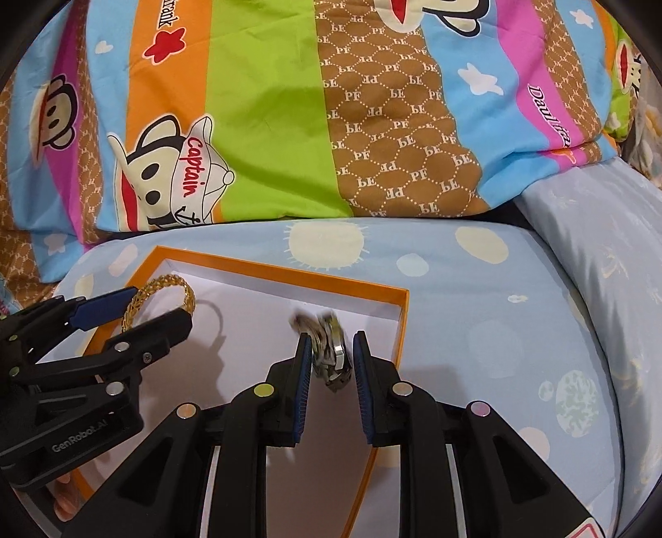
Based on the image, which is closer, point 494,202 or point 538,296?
point 538,296

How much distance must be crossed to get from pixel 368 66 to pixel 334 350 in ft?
0.973

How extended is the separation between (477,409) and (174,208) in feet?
1.101

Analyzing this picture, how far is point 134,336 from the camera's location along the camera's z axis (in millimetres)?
88

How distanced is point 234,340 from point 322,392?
0.219 ft

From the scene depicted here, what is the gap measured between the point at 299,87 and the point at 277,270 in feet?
0.707

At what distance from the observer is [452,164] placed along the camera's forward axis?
207mm

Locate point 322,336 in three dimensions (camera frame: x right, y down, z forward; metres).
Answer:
(-0.006, 0.032, 0.141)

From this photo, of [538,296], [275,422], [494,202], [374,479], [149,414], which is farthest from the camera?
[494,202]

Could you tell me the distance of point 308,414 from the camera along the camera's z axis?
124 mm

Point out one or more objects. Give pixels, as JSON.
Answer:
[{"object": "light blue pillow", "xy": [579, 231]}, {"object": "silver bracelet", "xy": [331, 351]}]

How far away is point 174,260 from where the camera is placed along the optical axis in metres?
0.189

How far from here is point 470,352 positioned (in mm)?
136

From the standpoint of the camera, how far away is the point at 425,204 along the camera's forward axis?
22.3cm

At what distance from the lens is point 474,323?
5.86 inches

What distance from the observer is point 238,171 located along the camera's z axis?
27.2 centimetres

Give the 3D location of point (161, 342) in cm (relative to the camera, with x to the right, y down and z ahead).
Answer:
(-8.0, 3.0, 9.8)

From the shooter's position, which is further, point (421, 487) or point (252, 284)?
point (252, 284)
